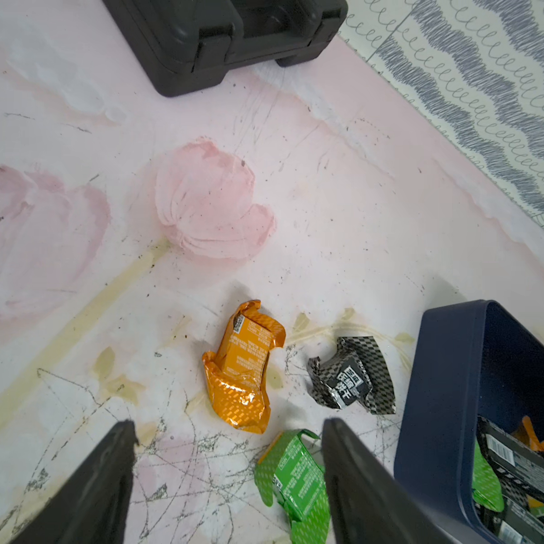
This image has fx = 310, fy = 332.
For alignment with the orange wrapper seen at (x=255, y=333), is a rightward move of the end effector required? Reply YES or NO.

YES

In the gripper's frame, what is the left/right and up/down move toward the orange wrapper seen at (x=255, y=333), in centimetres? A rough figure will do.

right 2 centimetres, down 6 centimetres

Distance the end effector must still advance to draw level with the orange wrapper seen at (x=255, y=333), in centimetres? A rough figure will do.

12 centimetres

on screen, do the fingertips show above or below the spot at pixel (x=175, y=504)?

above

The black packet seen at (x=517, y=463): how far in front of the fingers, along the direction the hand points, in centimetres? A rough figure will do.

11 centimetres

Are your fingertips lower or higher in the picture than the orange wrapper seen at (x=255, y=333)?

lower

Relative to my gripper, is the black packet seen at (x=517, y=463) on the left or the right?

right

